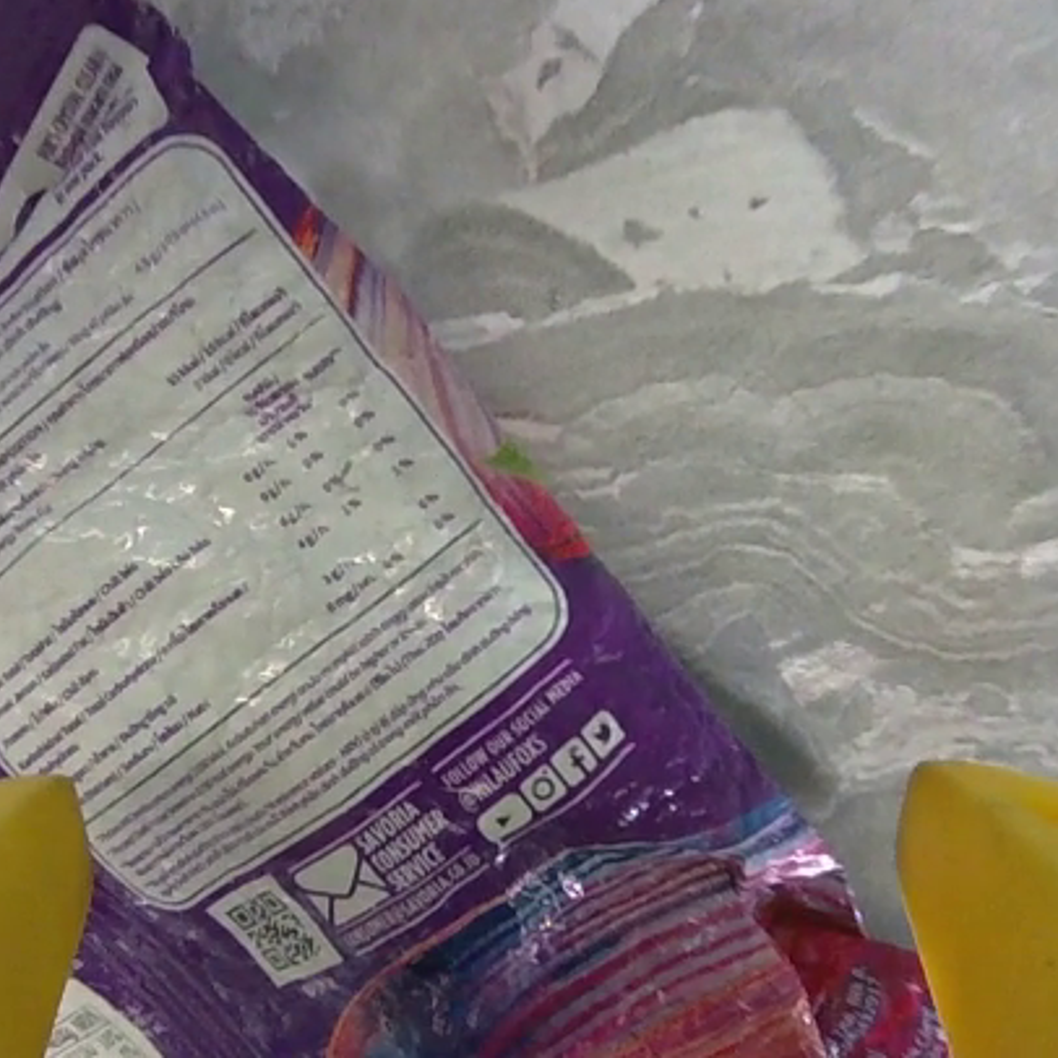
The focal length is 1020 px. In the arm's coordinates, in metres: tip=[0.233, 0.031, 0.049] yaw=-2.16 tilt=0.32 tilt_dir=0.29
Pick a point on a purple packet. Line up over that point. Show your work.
Purple packet: pixel (110, 491)
Going straight down, the gripper lands at: (508, 783)
Error right in the picture ≈ -0.039 m
Error up in the picture ≈ 0.028 m
Picture right, in the arm's axes = (cos(yaw), sin(yaw)) = (cos(-2.16), sin(-2.16)) = (-0.556, -0.831)
Picture up, in the arm's axes = (-sin(yaw), cos(yaw)) = (0.831, -0.556)
Move = error right · picture right + error up · picture up = -0.039 · (-0.556, -0.831) + 0.028 · (0.831, -0.556) = (0.045, 0.017) m
Goal = tip + move = (0.233, 0.031) + (0.045, 0.017) = (0.278, 0.048) m
Length of the move = √(0.045² + 0.017²) = 0.048 m
Already lined up (within 0.02 m)? 0.048 ≥ 0.02, so no
